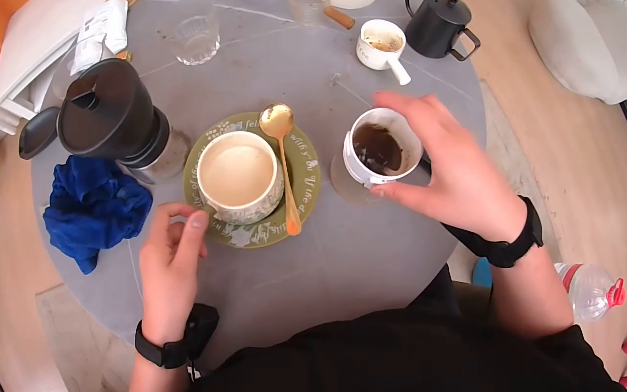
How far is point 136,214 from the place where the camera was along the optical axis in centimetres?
34.1

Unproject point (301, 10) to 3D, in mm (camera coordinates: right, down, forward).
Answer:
(-19, -291, 407)

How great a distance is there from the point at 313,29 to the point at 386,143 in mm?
245

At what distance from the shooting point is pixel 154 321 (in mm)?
236

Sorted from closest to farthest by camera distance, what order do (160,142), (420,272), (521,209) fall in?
(521,209)
(160,142)
(420,272)

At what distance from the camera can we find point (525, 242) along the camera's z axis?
20.6cm

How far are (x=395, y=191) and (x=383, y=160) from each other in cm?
5.6

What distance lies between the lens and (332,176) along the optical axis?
1.216ft

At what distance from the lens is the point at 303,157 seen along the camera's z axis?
0.35 metres

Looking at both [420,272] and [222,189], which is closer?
[222,189]

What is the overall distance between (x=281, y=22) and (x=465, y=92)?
0.989ft

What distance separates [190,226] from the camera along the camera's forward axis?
257mm

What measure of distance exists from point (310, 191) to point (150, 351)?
24.3cm

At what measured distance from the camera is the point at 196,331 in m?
0.28

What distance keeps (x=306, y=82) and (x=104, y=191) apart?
1.019 feet

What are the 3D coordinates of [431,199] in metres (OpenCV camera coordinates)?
(0.092, 0.001, 0.224)

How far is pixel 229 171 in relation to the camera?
335 mm

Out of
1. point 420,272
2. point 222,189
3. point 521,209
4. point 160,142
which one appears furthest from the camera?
point 420,272

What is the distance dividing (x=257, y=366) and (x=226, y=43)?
45.1 cm

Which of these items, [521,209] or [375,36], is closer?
[521,209]

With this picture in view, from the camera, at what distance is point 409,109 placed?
218 millimetres

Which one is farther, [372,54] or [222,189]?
[372,54]

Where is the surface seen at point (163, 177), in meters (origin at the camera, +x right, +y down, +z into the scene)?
(-0.198, -0.028, 0.364)
